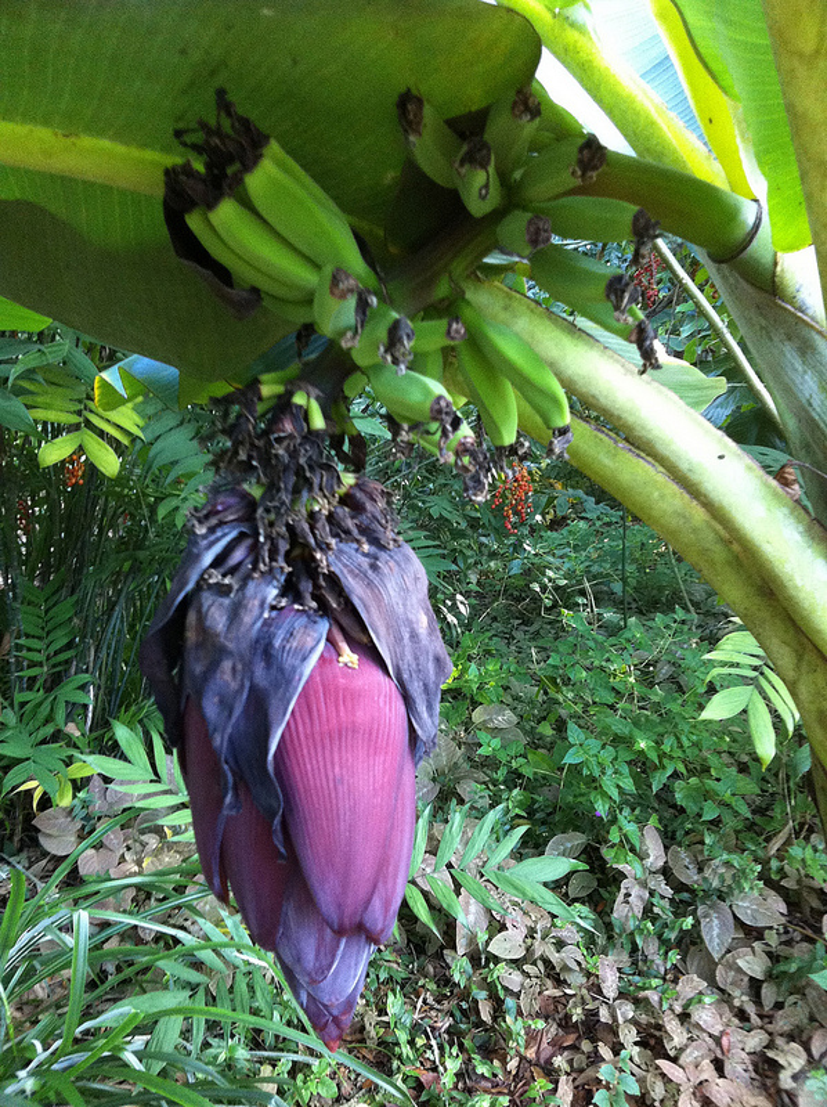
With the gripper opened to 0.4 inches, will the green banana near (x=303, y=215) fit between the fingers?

No

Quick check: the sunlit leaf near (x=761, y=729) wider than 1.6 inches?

No

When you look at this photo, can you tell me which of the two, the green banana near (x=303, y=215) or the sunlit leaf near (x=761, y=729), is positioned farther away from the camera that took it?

The sunlit leaf

